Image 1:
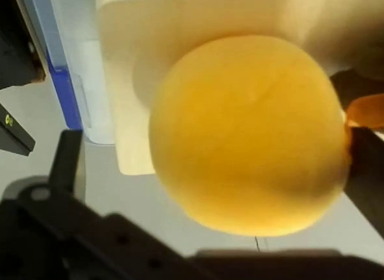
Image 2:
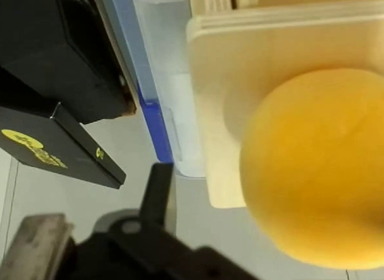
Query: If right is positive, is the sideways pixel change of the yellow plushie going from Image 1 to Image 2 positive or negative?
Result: positive
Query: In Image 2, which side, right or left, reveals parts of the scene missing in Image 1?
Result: left
